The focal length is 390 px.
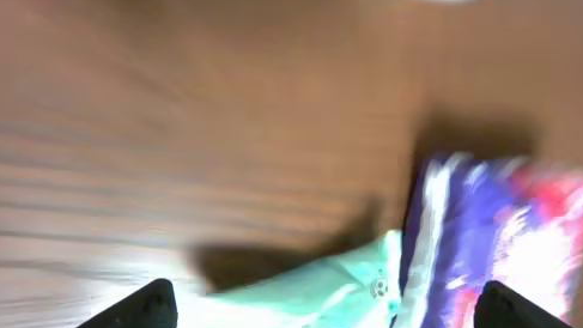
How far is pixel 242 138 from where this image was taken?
20.8cm

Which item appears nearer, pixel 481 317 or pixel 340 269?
pixel 481 317

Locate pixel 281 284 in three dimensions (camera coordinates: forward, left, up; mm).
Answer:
(209, 5, -64)

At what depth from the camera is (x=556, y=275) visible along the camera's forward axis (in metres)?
0.23

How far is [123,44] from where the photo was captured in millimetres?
181

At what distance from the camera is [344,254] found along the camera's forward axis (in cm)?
23.0

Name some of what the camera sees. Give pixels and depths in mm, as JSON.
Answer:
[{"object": "purple packet", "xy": [500, 261], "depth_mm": 208}, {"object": "counter", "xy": [117, 128], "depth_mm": 187}]

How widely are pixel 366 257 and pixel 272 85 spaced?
108 mm

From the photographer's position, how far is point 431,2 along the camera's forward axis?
232mm

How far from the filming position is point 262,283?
21.2 centimetres

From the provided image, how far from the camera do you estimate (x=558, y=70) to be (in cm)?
28.2

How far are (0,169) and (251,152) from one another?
109 mm

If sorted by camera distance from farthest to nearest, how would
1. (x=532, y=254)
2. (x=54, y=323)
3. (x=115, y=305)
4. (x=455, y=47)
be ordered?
1. (x=455, y=47)
2. (x=532, y=254)
3. (x=54, y=323)
4. (x=115, y=305)

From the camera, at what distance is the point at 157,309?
0.10 meters

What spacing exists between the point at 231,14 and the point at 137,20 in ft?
0.14

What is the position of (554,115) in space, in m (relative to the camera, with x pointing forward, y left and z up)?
(0.289, -0.208, 0.038)

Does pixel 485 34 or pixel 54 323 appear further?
pixel 485 34

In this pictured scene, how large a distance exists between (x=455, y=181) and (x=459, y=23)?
10.6 cm
